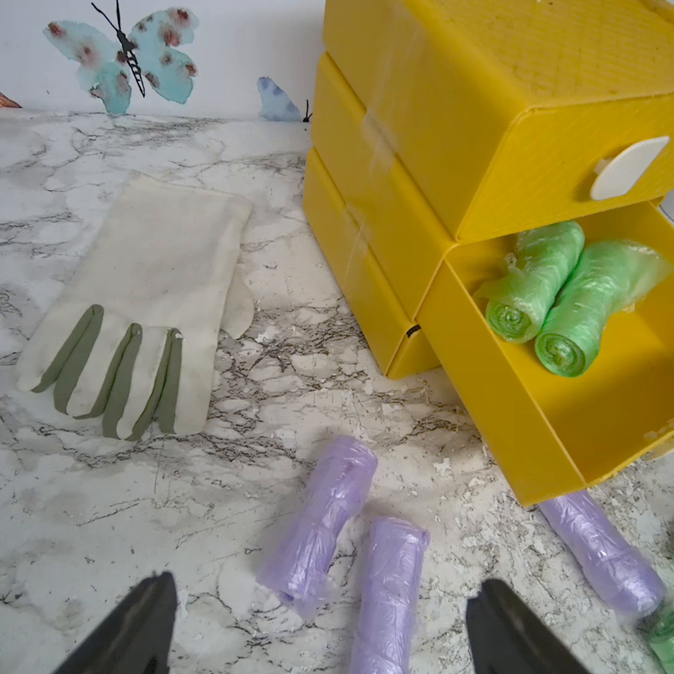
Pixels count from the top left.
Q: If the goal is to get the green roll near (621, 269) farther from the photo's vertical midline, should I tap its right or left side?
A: left
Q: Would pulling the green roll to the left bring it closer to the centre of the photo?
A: yes
